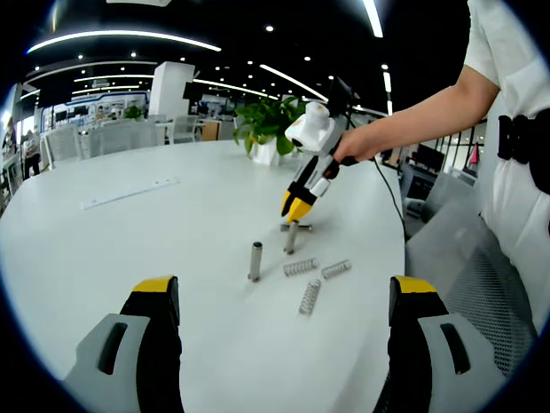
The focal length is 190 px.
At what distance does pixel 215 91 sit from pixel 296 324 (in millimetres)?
6912

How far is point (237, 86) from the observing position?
218.62 inches

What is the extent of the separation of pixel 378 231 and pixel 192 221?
1.345 feet

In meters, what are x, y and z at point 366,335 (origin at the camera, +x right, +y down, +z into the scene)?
(0.107, 0.155, 0.165)

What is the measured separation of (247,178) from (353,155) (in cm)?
37.0

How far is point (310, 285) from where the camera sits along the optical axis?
0.776 feet

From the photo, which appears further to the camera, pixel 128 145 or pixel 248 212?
pixel 128 145

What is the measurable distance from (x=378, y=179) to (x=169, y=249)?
102.5 centimetres

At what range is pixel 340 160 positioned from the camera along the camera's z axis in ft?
0.969

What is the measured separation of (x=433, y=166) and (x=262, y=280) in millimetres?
3605

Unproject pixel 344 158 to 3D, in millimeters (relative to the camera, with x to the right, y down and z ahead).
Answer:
(120, -82, 301)

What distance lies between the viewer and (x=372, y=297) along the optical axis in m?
0.221

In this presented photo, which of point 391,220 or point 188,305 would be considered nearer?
point 188,305

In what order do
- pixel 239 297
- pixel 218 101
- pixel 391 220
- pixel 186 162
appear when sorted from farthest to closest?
pixel 218 101
pixel 186 162
pixel 391 220
pixel 239 297

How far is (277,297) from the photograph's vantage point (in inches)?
8.46

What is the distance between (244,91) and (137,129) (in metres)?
6.007

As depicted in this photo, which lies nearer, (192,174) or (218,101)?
(192,174)

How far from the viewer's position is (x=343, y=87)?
1.635 metres

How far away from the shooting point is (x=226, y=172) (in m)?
0.613

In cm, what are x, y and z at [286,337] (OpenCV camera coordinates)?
(1.2, 13.9, 16.3)

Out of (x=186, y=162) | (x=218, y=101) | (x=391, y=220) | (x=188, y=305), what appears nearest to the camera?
(x=188, y=305)

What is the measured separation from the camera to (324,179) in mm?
288

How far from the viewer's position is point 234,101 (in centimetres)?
569.8
